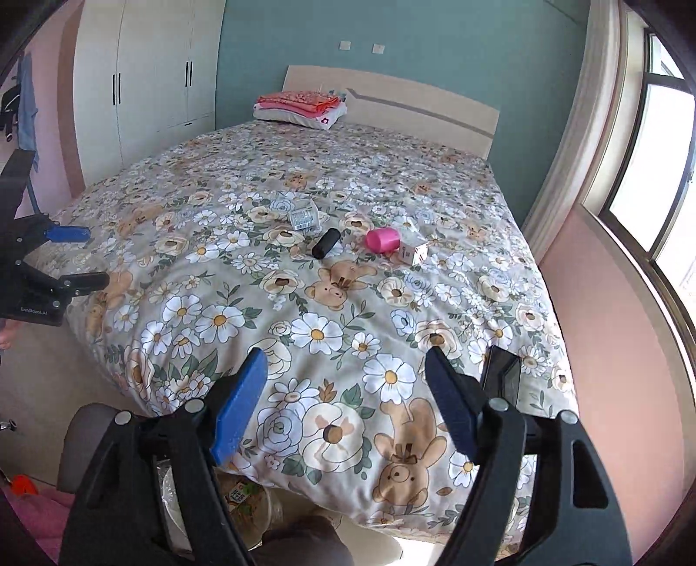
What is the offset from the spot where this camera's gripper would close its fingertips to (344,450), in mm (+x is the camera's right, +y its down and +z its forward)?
(-2, 168, 157)

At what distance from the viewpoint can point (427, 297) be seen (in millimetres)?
506

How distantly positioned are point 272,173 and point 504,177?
1.828 metres

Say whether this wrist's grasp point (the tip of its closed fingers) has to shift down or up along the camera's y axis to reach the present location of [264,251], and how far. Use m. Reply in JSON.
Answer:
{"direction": "up", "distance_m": 0.109}

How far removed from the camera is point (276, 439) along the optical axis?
280 mm

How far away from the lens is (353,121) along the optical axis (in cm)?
185.4

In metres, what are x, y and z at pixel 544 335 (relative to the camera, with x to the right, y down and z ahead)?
(0.448, 0.113, 0.469)

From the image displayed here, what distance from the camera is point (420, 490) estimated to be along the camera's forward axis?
0.839ft

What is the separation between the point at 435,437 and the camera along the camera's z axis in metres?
0.304

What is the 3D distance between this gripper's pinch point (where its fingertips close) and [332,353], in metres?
0.261

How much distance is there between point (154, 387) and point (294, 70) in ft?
8.031

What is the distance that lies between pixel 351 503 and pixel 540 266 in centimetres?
200.5

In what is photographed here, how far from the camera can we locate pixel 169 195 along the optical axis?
69.3 centimetres

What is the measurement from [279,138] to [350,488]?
1545mm

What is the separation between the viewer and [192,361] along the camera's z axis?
336mm

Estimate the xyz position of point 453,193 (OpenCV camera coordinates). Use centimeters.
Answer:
(46.7, -39.3, 103.5)

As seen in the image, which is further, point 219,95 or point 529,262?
point 219,95

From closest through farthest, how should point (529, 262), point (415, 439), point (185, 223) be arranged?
point (415, 439) → point (185, 223) → point (529, 262)

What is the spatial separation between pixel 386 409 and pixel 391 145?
1585 millimetres

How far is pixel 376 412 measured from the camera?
32.5cm

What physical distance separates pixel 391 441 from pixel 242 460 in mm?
200

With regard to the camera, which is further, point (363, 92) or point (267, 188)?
point (363, 92)

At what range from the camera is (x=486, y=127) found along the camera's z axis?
1.560m

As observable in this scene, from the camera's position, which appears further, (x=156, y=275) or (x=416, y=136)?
(x=416, y=136)

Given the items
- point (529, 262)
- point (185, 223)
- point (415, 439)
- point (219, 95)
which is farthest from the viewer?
point (219, 95)

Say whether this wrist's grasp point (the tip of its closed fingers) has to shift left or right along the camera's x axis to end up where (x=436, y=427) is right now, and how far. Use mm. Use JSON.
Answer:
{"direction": "right", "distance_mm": 125}

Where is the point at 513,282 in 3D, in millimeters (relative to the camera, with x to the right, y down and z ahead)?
(435, -7, 596)
